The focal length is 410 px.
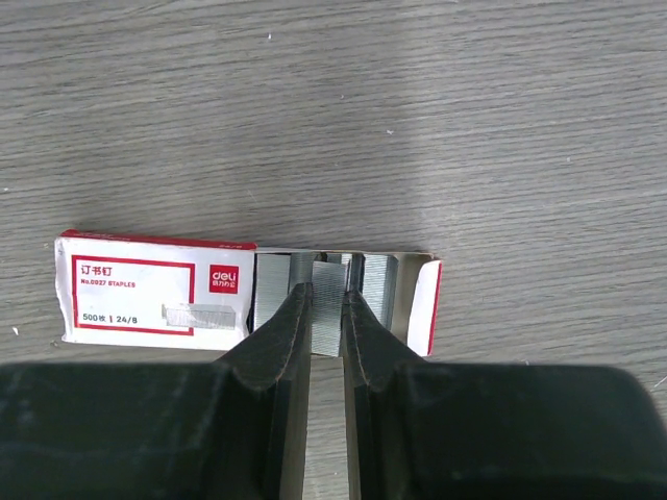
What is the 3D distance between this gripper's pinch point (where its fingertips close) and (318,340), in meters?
0.016

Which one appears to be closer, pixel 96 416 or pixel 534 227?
pixel 96 416

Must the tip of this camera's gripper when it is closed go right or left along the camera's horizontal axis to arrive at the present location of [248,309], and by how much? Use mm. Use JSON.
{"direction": "left", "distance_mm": 28}

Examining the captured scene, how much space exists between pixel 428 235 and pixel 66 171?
0.135 metres

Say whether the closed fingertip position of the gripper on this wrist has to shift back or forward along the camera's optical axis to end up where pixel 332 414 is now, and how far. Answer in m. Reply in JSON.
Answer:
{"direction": "forward", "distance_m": 0.019}

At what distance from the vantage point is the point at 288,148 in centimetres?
14.8

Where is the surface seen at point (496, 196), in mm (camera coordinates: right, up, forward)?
(62, 20, 155)

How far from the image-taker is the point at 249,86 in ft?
0.470

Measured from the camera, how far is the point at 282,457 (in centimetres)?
6.5

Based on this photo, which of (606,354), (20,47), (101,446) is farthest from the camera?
(606,354)

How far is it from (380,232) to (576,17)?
10.5 cm

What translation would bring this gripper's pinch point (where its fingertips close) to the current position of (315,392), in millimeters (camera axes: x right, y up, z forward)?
(-5, -40, 17)

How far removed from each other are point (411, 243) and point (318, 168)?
4.5cm

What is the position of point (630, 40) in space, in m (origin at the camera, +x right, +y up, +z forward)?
(0.108, 0.077, 0.148)

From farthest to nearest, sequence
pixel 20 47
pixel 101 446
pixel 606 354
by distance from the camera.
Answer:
pixel 606 354 > pixel 20 47 > pixel 101 446

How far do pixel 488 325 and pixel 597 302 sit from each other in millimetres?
47

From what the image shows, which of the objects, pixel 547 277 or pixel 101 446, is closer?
pixel 101 446

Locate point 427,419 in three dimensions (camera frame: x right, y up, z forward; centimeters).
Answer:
(0.8, -1.4, 3.3)

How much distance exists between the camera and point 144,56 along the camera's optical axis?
140 mm

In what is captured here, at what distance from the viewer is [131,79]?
0.462ft

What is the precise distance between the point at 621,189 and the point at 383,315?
0.106m

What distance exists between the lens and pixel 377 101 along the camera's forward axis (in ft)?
0.482

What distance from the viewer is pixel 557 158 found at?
0.506 ft

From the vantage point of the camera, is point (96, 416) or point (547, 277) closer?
point (96, 416)

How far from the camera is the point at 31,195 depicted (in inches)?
5.74

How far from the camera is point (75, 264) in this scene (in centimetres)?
13.9

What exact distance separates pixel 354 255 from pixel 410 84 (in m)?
0.065
